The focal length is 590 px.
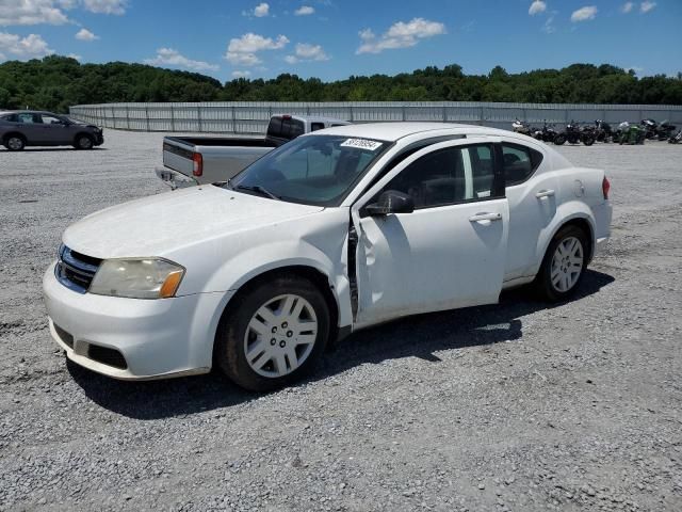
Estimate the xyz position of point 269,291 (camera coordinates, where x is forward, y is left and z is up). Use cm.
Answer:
(347, 42, -21)

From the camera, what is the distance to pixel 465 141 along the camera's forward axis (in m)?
4.59

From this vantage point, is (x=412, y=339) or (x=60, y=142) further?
(x=60, y=142)

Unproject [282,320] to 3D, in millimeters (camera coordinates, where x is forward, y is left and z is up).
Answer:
(3584, 352, -391)

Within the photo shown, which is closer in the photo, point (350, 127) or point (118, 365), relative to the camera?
point (118, 365)

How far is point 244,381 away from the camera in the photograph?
351 cm

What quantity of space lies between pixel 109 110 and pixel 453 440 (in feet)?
162

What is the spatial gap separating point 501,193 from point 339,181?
1351mm

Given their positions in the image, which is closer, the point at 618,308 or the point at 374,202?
the point at 374,202

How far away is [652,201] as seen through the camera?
38.7 ft

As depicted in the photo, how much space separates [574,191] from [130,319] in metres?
4.04

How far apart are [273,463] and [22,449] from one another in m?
1.29

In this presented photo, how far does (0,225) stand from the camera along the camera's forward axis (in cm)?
829

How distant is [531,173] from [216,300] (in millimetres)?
3089

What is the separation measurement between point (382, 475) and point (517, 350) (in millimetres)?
1935

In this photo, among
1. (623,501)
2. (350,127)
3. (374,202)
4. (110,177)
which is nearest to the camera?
(623,501)

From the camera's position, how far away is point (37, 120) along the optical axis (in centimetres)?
2253

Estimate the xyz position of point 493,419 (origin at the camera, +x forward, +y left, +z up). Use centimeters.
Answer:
(340, -88, -94)

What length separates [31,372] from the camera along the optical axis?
3834mm

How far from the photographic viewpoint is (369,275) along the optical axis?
3877mm

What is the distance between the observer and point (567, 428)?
3316 mm

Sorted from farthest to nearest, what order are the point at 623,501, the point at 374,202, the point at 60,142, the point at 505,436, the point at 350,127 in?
the point at 60,142 > the point at 350,127 > the point at 374,202 > the point at 505,436 > the point at 623,501

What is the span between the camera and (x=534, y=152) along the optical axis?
5.18 metres
